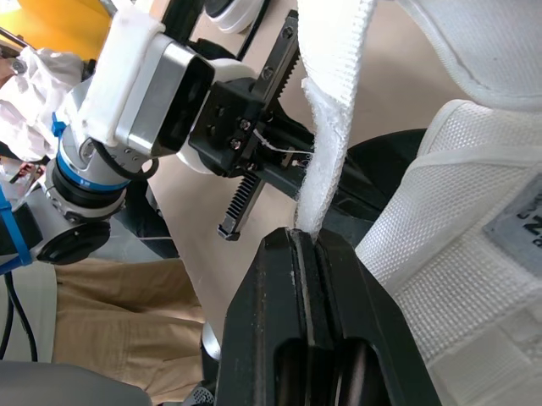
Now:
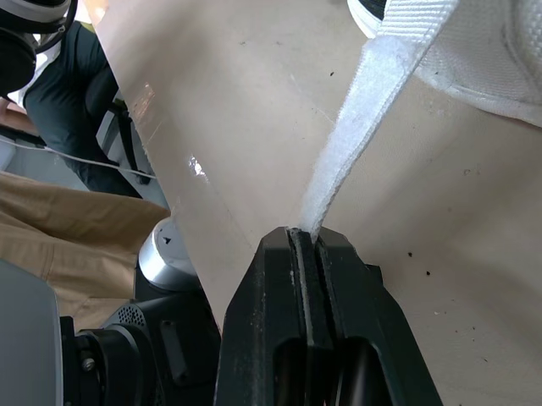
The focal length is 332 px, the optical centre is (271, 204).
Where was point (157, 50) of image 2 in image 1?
[185, 203]
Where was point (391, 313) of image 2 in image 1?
on the gripper
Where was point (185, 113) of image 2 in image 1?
[213, 272]
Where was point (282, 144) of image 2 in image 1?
hidden
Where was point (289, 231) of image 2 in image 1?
on the gripper
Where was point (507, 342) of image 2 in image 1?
out of view
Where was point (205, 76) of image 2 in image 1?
hidden
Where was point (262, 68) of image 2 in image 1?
hidden
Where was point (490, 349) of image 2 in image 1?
out of view
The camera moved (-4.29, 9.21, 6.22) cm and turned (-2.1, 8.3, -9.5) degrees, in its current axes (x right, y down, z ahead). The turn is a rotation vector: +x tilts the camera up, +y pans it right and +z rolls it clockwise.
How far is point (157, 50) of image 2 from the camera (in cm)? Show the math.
Same point in image 1: (185, 203)
Lens distortion: small
With the camera's turn undone = (185, 203) rotated by (2.1, -8.3, 9.5) degrees = (134, 171)
Disparity in y = 171 - 50 = 121 px
Pixels from centre = 171 - 204 = -33 px
Depth = (focal length * move down - pixels from centre * move ahead) / disparity = (332 * 9.21 - (-33) * 6.22) / 121 = (3057.72 - (-205.26)) / 121 = 3262.98 / 121 = 27.0 cm
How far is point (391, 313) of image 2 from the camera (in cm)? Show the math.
Same point in image 1: it moves with the camera, so can't triangulate
Estimated depth ~ 6.3 cm
